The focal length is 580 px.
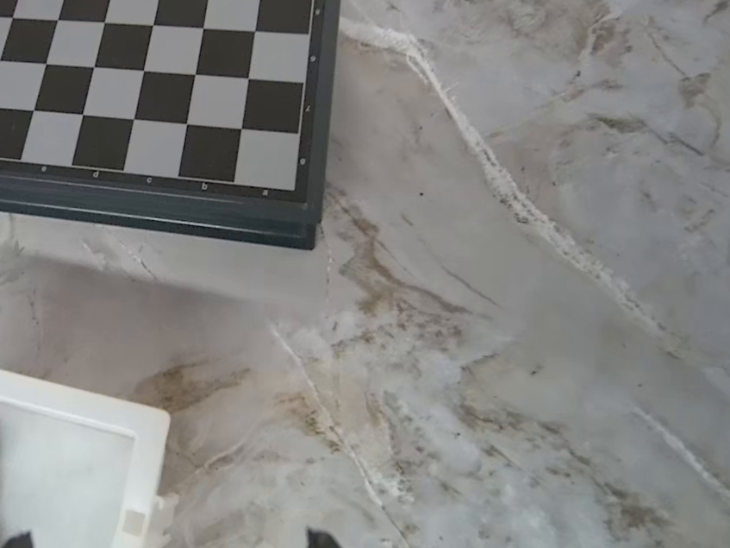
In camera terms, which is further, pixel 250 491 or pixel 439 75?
pixel 439 75

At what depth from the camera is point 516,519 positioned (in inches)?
11.33

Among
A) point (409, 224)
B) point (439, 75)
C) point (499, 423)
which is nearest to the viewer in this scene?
point (499, 423)

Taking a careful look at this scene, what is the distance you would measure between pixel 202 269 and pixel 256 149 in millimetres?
65

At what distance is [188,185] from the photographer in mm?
265

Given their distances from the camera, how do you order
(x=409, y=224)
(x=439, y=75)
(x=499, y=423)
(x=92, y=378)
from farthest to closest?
1. (x=439, y=75)
2. (x=409, y=224)
3. (x=499, y=423)
4. (x=92, y=378)

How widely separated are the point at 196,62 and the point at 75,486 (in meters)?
0.204

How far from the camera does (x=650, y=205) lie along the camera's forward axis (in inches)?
13.48

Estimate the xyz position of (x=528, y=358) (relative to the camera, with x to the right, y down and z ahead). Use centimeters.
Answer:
(6.8, 3.5, 31.0)

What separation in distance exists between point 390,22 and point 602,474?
236mm

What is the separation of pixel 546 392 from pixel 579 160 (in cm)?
11.3

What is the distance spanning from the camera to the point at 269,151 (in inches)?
10.88

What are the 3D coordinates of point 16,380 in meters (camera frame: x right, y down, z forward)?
(-0.125, 0.038, 0.188)

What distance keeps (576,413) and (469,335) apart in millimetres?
52

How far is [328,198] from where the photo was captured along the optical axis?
315 mm

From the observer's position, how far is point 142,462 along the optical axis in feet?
0.621

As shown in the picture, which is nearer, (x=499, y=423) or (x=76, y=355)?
(x=76, y=355)

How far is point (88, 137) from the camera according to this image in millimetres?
262

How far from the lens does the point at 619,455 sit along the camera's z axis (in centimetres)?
30.4

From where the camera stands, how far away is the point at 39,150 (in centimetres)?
25.5

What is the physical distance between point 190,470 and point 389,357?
0.107 meters

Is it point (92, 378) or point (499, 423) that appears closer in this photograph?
point (92, 378)

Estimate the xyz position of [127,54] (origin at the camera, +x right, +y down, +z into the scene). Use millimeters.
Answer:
(-121, -108, 278)
